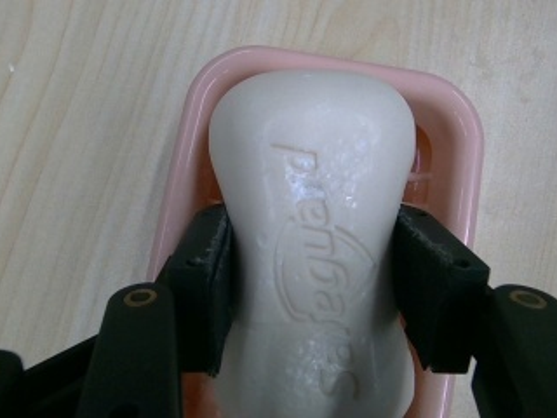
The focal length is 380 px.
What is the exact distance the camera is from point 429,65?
14.1 centimetres

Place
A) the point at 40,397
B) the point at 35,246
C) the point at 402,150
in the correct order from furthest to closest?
1. the point at 35,246
2. the point at 402,150
3. the point at 40,397

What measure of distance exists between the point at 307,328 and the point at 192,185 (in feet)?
0.183

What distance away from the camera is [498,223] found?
0.442 feet

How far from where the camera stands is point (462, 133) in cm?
10.4

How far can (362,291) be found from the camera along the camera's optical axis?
7.3 centimetres

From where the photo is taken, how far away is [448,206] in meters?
0.104

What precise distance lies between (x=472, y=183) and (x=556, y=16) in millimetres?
93

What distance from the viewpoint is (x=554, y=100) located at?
0.139 m

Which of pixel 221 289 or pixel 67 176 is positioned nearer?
pixel 221 289

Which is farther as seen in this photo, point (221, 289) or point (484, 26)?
point (484, 26)

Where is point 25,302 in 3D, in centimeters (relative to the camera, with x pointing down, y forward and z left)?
(3.3, 13.4, 9.1)

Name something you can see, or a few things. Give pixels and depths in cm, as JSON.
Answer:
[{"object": "pink dish", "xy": [467, 141], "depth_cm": 10.3}, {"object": "soap", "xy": [317, 229], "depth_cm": 7.3}]

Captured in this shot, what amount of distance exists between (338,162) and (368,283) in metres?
0.024

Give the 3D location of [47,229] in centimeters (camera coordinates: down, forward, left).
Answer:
(0.7, 13.7, 8.4)

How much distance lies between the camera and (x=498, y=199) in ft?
0.445

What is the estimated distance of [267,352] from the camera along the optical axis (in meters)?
0.072

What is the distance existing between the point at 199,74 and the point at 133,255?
2.68 inches
